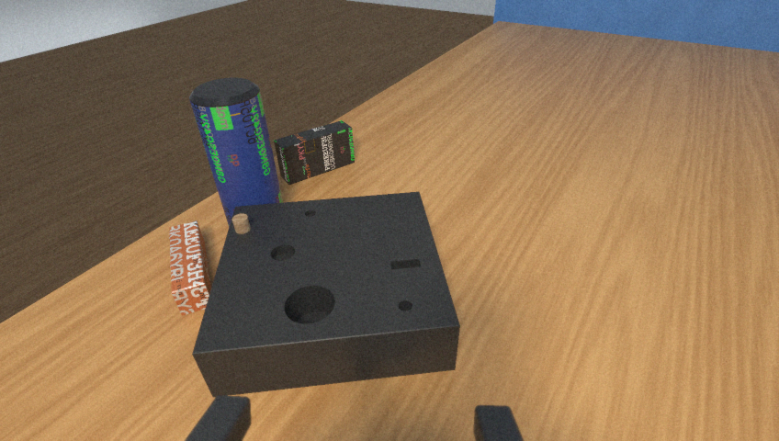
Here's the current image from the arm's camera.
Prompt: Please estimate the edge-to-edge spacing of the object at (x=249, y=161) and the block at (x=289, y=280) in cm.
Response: approx. 0.8 centimeters

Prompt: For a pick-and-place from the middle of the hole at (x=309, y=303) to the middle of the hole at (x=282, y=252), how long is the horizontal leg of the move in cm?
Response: approx. 5.7 centimeters

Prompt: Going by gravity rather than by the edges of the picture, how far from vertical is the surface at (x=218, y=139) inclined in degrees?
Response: approx. 0 deg

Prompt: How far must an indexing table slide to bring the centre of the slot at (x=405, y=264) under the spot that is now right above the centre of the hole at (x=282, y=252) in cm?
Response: approx. 9.0 centimeters

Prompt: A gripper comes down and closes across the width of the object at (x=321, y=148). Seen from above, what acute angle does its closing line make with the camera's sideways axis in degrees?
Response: approx. 57 deg

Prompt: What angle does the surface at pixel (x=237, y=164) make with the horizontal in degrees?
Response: approx. 90 deg

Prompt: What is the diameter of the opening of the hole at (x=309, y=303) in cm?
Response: approx. 3.2 centimeters

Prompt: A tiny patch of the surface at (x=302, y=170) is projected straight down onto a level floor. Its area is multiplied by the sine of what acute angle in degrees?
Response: approx. 0 deg

